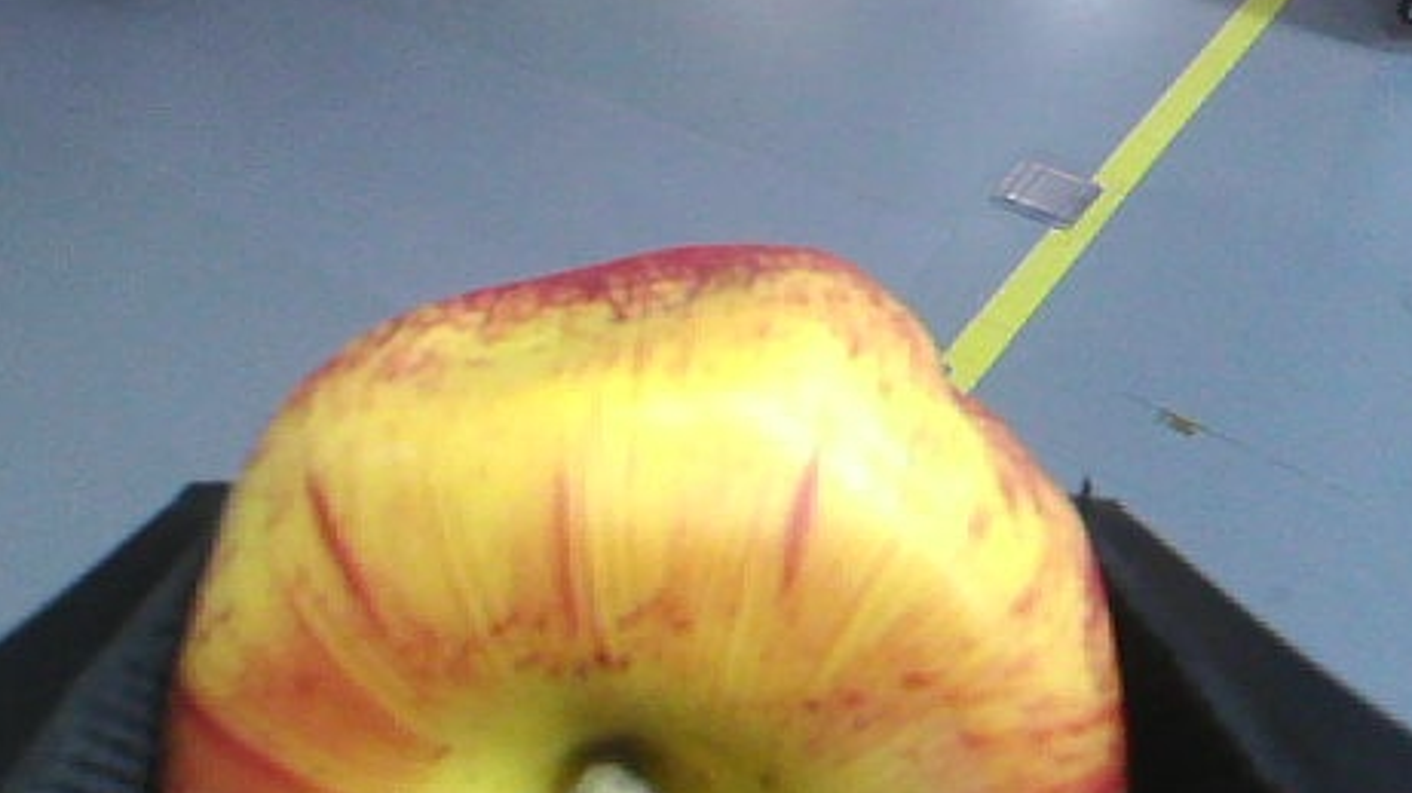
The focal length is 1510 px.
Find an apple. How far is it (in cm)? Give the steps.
Position in the image: (647, 672)
Opposite edges: (191, 626), (1110, 626)
Apparent size = 1110 - 191 = 919 px
Physical size ≈ 5.8 cm
Distance from the camera = focal length * physical size / apparent size = 1510 * 5.8 / 919 = 9.5 cm
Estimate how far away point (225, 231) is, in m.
2.069
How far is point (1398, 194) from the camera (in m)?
2.055
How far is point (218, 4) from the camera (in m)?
2.566
